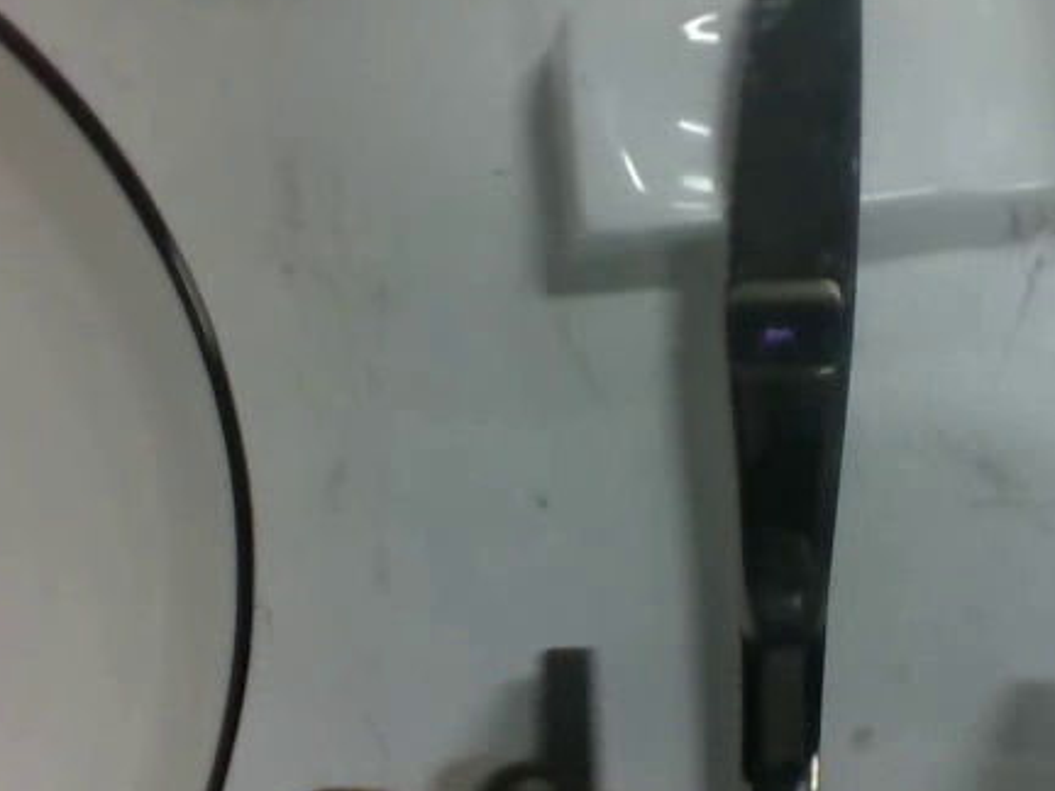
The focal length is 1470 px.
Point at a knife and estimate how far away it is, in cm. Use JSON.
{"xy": [799, 93], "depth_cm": 19.1}
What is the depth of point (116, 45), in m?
0.207
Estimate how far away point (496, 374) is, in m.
0.209
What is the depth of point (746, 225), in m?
0.193
